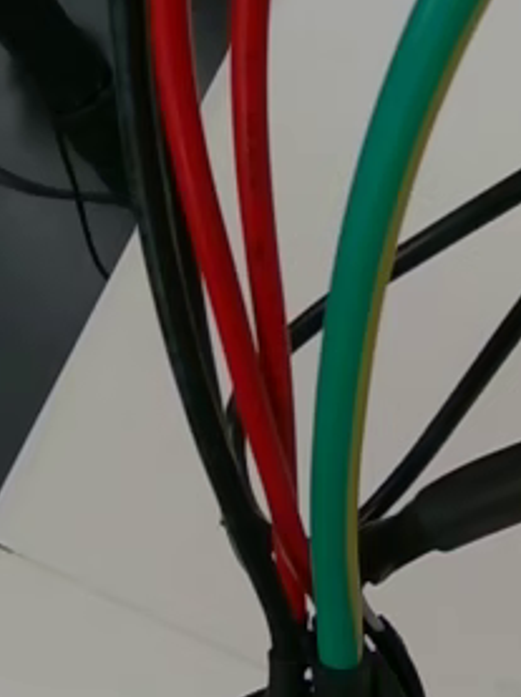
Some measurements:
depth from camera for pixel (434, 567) 30.6 centimetres.
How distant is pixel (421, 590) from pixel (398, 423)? 5.7 centimetres.
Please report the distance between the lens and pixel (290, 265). 36.6 centimetres.
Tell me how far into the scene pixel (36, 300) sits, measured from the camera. 124.9 centimetres.
